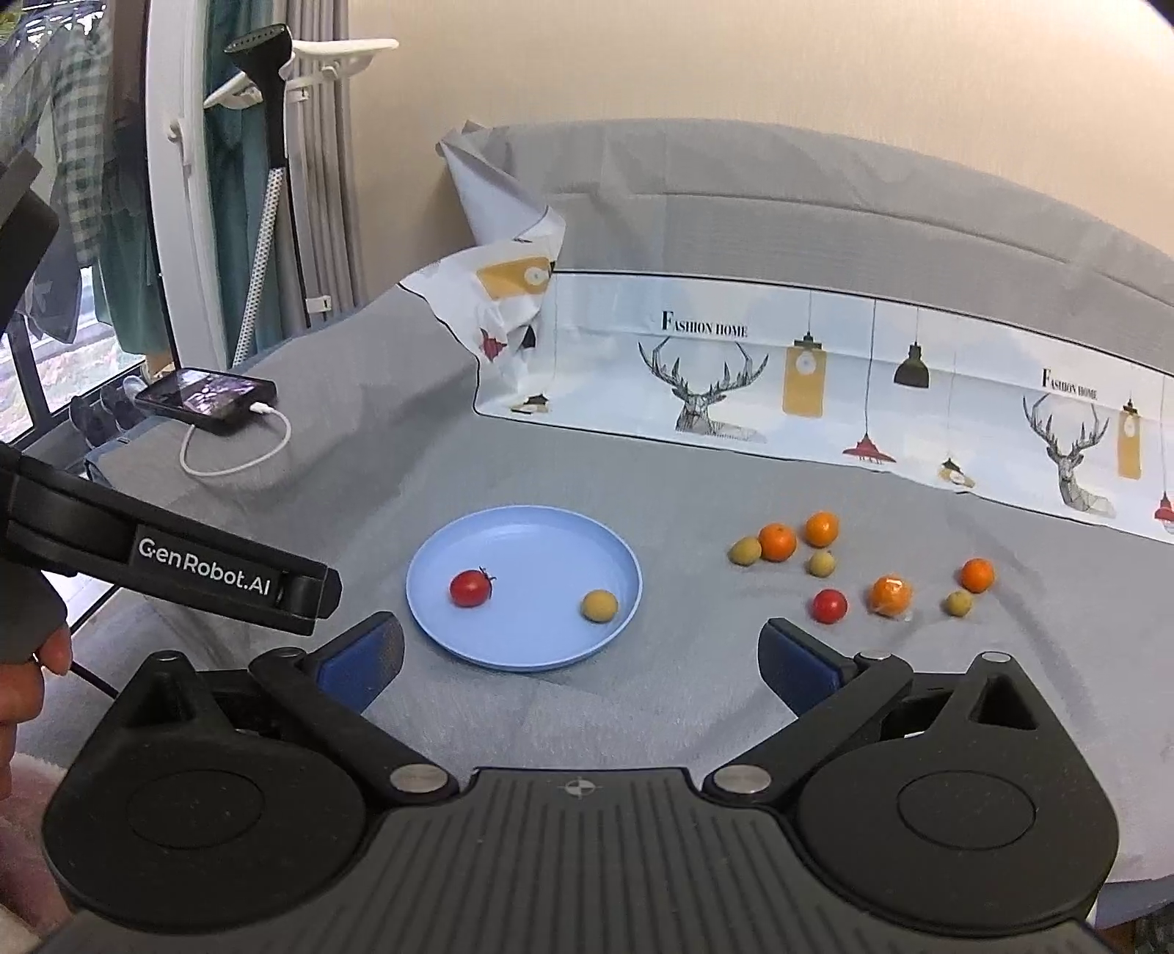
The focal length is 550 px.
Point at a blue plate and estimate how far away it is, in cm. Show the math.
Position in the image: (544, 558)
Endpoints: (406, 588), (641, 588)
Span in the image = 641 - 406 = 235 px
True span: about 19.5 cm
Depth = focal length * true span / span in the image = 550 * 19.5 / 235 = 45.6 cm
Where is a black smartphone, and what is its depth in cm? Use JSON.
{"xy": [213, 402], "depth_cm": 39.2}
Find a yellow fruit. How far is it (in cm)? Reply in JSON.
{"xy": [596, 604], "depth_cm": 43.0}
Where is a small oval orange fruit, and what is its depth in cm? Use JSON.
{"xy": [821, 531], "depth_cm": 51.2}
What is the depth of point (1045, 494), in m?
0.585
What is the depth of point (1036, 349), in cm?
59.0
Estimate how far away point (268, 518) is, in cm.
40.2
